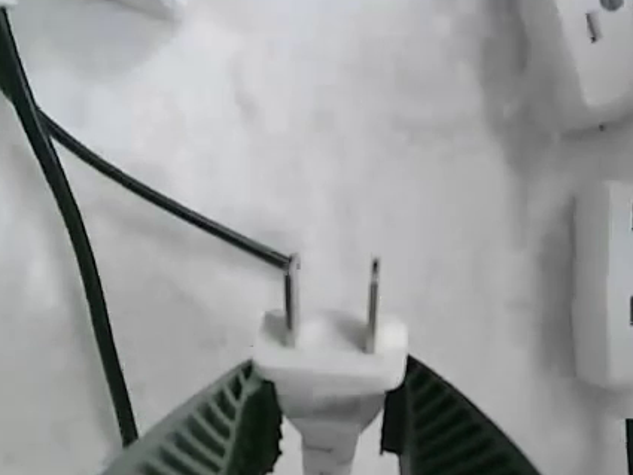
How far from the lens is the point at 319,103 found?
0.17 metres

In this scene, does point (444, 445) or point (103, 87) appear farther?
point (103, 87)

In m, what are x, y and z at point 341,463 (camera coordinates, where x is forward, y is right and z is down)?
(0.133, 0.005, 0.045)

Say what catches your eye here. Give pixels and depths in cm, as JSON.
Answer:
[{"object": "white two-prong plug", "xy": [331, 359], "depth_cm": 11.9}]

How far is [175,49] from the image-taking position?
0.17 metres

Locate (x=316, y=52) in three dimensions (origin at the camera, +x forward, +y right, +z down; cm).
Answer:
(17.0, 0.0, -4.6)

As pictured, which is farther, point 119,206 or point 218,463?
point 119,206

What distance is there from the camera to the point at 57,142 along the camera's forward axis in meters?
0.17

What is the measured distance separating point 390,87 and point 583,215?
2.25 inches

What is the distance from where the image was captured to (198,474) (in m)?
0.10

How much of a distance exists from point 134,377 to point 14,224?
0.156 ft

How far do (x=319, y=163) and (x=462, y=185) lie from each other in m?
0.04

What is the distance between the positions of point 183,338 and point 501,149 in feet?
0.31

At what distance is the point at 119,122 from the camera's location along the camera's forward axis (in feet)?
0.55

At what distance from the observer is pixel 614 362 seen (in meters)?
0.16

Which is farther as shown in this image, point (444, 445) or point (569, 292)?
point (569, 292)

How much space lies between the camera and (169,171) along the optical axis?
0.553ft

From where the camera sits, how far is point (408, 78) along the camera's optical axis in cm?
17.1
